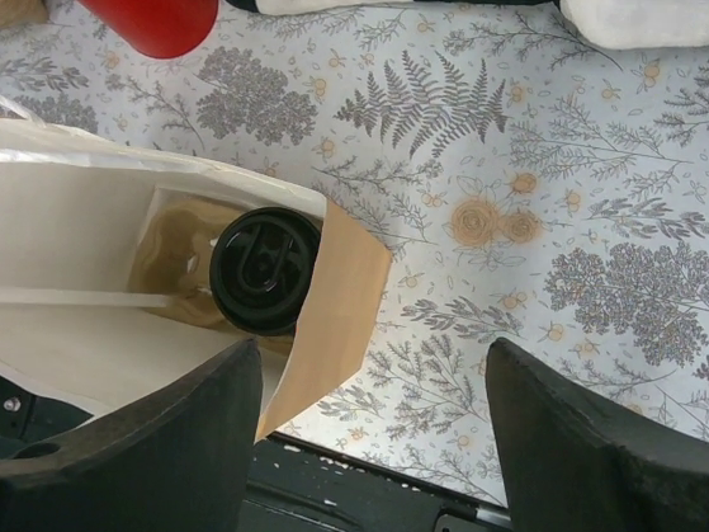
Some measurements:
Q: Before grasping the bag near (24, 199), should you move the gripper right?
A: no
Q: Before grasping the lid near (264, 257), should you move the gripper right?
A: no
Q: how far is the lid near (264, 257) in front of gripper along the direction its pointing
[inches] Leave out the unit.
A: 6.8
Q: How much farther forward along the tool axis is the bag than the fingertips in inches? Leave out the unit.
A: 6.9
